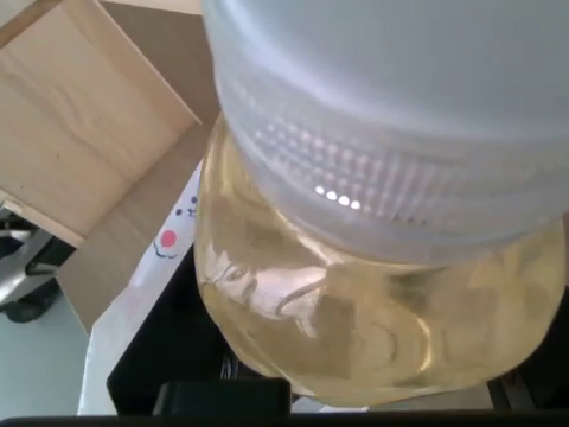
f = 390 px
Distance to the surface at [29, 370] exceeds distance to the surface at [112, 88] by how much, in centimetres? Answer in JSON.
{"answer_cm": 88.0}
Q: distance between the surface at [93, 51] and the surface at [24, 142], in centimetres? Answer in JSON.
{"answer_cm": 15.6}
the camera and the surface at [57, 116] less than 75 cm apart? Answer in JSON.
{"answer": true}
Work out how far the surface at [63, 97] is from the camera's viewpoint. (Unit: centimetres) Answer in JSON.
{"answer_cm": 55.0}
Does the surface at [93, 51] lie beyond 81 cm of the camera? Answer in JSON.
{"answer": false}
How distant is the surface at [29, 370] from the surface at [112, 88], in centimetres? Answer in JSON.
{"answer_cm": 133.4}
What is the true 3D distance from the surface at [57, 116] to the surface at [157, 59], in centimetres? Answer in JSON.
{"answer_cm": 15.8}
